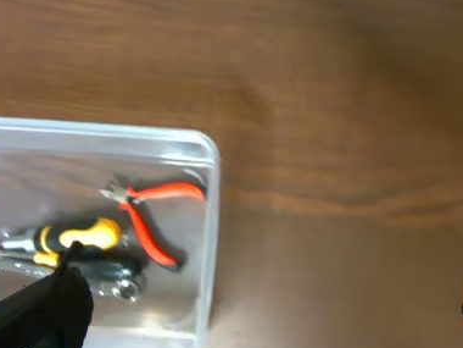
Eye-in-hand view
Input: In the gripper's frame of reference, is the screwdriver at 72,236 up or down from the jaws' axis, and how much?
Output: Down by 14.3 cm.
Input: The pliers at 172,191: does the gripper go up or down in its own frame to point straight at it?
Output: Down.
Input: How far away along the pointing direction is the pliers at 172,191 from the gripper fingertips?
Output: 25.5 cm.
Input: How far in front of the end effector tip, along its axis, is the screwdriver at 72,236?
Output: 21.8 cm.
